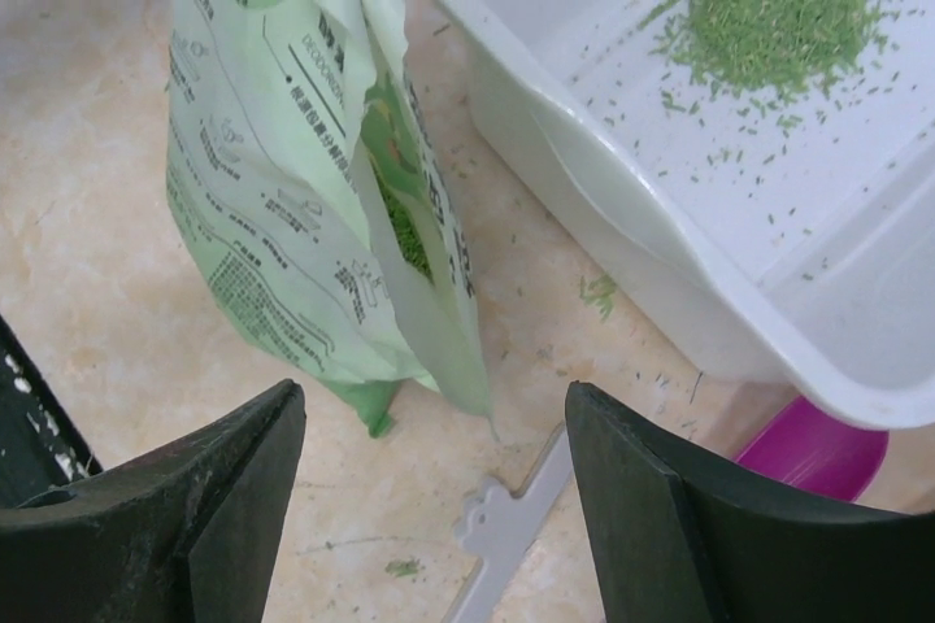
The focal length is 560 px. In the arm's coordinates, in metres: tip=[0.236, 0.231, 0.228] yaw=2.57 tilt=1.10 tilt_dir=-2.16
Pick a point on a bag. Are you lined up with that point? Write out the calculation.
Bag: pixel (309, 197)
Going straight down, the gripper lands at: (437, 397)
Offset right in the picture ≈ -0.055 m
Offset up in the picture ≈ 0.093 m
Picture right, in the arm's axes = (cos(yaw), sin(yaw)) = (cos(2.57), sin(2.57)) = (-0.841, 0.541)
Picture up, in the arm's axes = (-sin(yaw), cos(yaw)) = (-0.541, -0.841)
Move = offset right × picture right + offset up × picture up = -0.055 × (-0.841, 0.541) + 0.093 × (-0.541, -0.841) = (-0.004, -0.108) m
New position = tip + move = (0.236, 0.231) + (-0.004, -0.108) = (0.232, 0.123) m
Distance to move = √((-0.004)² + (-0.108)²) = 0.108 m
Lined up (within 0.02 m)? 0.108 ≥ 0.02, so no
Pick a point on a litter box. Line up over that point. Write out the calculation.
Litter box: pixel (807, 260)
Going straight down, the gripper lands at: (437, 397)
Offset right in the picture ≈ 0.254 m
Offset up in the picture ≈ 0.109 m
Picture right, in the arm's axes = (cos(yaw), sin(yaw)) = (cos(2.57), sin(2.57)) = (-0.841, 0.541)
Picture up, in the arm's axes = (-sin(yaw), cos(yaw)) = (-0.541, -0.841)
Move = offset right × picture right + offset up × picture up = 0.254 × (-0.841, 0.541) + 0.109 × (-0.541, -0.841) = (-0.273, 0.046) m
New position = tip + move = (0.236, 0.231) + (-0.273, 0.046) = (-0.037, 0.277) m
Distance to move = √((-0.273)² + 0.046²) = 0.277 m
Lined up before the move (within 0.02 m)? 0.277 ≥ 0.02, so no
